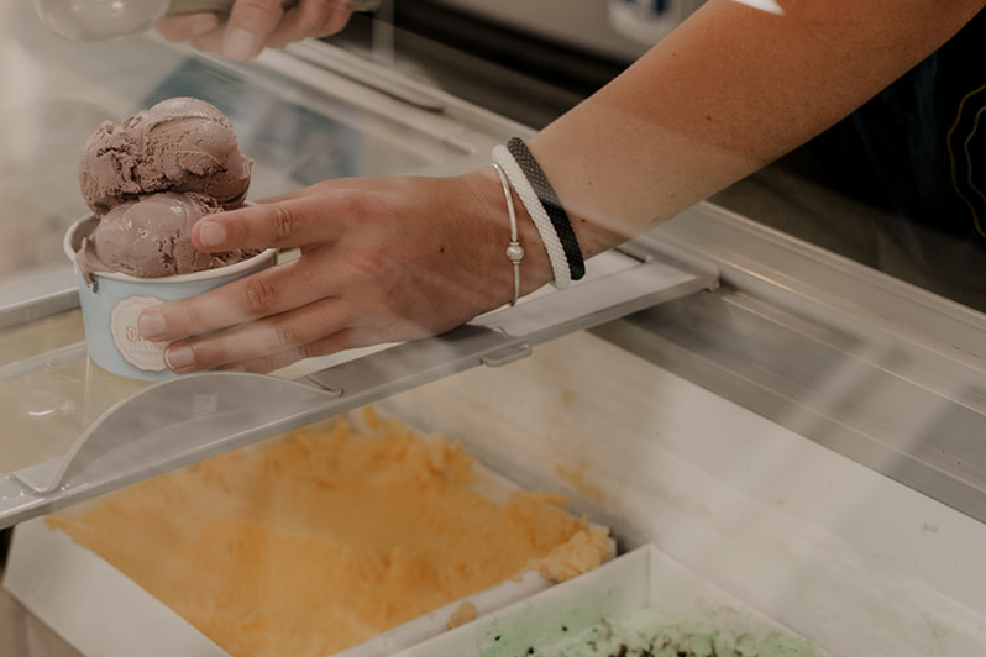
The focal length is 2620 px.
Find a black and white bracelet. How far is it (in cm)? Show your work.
Location: (544, 210)
Endpoints: (508, 141), (577, 279)
Size in pixels = sqrt((577 - 508)**2 + (279 - 141)**2) = 154 px
True size ~ 6.8 cm
Distance from the camera = focal length * true size / size in pixels = 2620 * 6.8 / 154 = 115.7 cm
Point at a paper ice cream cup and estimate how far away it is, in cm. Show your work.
Location: (131, 301)
Endpoints: (85, 322), (274, 259)
Size in pixels = sqrt((274 - 85)**2 + (322 - 259)**2) = 199 px
True size ~ 8.8 cm
Distance from the camera = focal length * true size / size in pixels = 2620 * 8.8 / 199 = 115.9 cm
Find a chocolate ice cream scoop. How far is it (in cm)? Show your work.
Location: (164, 157)
Endpoints: (79, 164), (237, 150)
Size in pixels = sqrt((237 - 79)**2 + (164 - 150)**2) = 159 px
True size ~ 7.2 cm
Distance from the camera = focal length * true size / size in pixels = 2620 * 7.2 / 159 = 118.6 cm
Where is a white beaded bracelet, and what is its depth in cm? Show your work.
Location: (514, 234)
Endpoints: (498, 161), (518, 301)
Size in pixels = sqrt((518 - 498)**2 + (301 - 161)**2) = 141 px
True size ~ 6.3 cm
Distance from the camera = focal length * true size / size in pixels = 2620 * 6.3 / 141 = 117.1 cm
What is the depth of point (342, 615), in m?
1.26
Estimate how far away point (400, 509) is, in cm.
132.4
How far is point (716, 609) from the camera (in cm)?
123.7
